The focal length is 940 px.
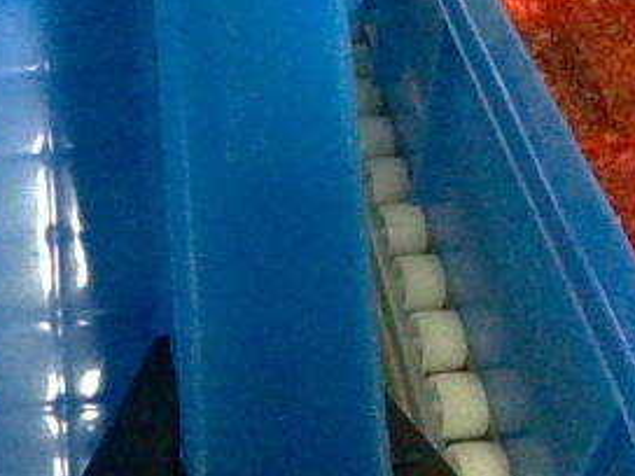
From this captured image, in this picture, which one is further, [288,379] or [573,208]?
[573,208]

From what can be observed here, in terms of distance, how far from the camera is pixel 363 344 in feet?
0.24

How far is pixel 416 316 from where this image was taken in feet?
1.52

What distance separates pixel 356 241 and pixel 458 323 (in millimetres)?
388

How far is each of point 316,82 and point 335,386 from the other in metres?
0.02

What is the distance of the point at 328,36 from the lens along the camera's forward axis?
7.3cm

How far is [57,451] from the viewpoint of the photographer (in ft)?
0.76

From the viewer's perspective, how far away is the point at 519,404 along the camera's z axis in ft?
1.23

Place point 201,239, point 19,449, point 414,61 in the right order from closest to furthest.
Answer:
point 201,239 < point 19,449 < point 414,61

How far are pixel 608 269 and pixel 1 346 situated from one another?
171 millimetres

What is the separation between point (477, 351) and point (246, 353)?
1.211 ft

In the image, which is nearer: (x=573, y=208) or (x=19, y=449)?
(x=19, y=449)

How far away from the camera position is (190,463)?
0.252 ft

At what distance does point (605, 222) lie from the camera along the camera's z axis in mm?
295

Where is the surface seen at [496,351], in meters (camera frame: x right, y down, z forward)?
(0.070, 0.045, 0.399)

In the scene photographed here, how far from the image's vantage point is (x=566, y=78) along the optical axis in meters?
0.46

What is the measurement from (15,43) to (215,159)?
6.91 inches

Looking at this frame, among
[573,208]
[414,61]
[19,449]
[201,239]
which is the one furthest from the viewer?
[414,61]

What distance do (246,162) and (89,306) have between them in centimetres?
18.0

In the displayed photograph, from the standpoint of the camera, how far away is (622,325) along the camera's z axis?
27.2 centimetres

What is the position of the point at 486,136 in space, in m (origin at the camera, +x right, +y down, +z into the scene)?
(0.062, -0.039, 0.363)

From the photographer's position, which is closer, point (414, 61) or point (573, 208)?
point (573, 208)

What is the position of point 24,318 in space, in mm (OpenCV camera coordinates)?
(-70, 19, 217)
